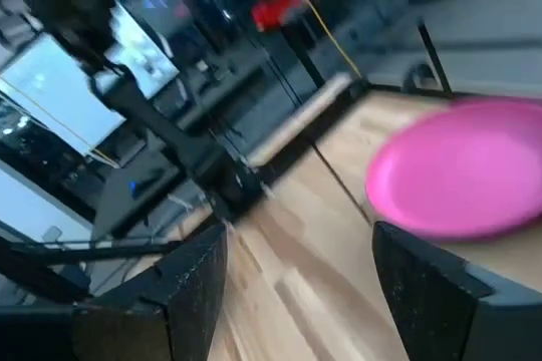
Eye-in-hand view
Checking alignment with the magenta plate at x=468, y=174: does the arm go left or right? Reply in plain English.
From the hand's current position, the magenta plate is to the right.

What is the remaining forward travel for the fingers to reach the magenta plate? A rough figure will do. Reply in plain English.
Measured along the approach axis, the fingertips are short of the magenta plate by 243mm.

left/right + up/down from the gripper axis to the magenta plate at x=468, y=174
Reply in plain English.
In the gripper frame, pointing the fingers straight at the magenta plate at x=468, y=174 calls for a shift of 205mm to the right and 63mm down.

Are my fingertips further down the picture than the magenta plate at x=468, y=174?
Yes.

